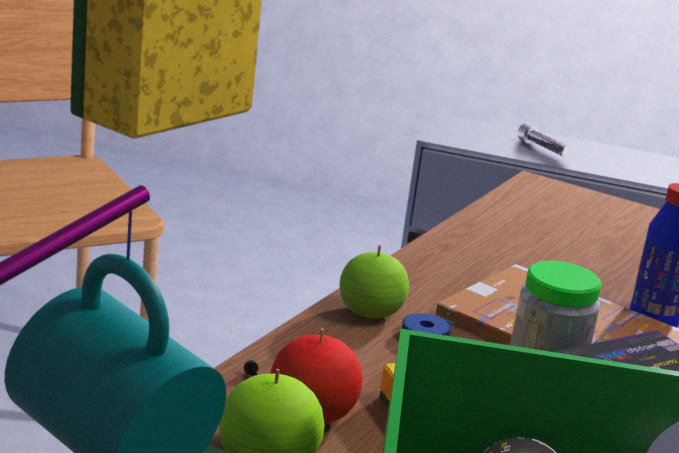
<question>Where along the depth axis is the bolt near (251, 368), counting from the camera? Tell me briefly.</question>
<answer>It's about 92.9 cm away.</answer>
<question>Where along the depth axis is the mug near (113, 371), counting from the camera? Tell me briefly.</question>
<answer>It's about 56.0 cm away.</answer>
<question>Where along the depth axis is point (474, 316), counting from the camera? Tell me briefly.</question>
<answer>It's about 105.2 cm away.</answer>
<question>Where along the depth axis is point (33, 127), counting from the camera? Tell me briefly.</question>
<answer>It's about 407.0 cm away.</answer>
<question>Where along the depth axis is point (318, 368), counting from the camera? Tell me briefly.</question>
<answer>It's about 84.6 cm away.</answer>
